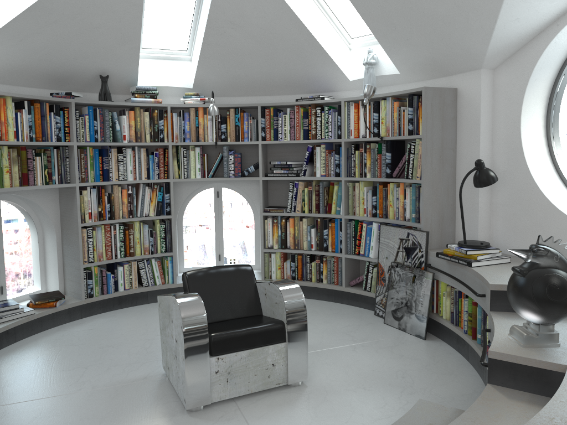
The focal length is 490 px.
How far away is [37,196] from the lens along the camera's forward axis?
4.60 metres

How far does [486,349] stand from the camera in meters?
2.73

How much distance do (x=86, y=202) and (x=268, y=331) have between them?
248 cm

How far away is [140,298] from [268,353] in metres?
2.38

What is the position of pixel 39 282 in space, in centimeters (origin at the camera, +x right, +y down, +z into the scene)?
(-704, 245, 1416)

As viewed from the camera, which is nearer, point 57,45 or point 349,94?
point 57,45

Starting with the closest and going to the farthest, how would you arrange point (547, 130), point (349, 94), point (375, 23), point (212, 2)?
point (547, 130) < point (375, 23) < point (212, 2) < point (349, 94)

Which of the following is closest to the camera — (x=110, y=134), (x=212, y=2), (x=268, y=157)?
(x=212, y=2)

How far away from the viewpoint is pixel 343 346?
12.7ft

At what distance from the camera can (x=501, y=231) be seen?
395cm

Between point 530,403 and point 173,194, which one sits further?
point 173,194

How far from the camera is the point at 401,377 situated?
3.31m

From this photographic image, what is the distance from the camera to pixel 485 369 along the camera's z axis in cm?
316

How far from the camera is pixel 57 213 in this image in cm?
477

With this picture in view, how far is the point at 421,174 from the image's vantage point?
13.5 ft

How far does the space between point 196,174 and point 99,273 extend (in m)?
1.39

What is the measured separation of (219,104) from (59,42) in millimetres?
1603

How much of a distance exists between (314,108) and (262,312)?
2330 millimetres

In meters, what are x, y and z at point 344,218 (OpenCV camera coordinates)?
(0.60, 0.21, 4.88)

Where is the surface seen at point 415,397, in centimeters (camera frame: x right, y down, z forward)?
(82, 124, 305)

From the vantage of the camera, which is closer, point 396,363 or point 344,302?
point 396,363

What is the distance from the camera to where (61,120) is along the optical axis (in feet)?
14.7

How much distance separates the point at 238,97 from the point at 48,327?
118 inches
